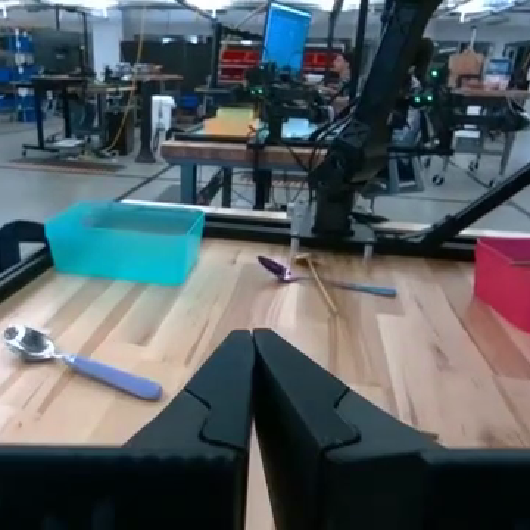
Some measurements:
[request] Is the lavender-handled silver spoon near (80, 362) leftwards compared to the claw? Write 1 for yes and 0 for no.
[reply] 1
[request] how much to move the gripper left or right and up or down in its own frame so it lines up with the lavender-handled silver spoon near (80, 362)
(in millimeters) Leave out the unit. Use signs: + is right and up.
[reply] -126, -162
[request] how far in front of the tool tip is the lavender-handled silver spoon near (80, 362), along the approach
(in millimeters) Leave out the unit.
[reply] 264
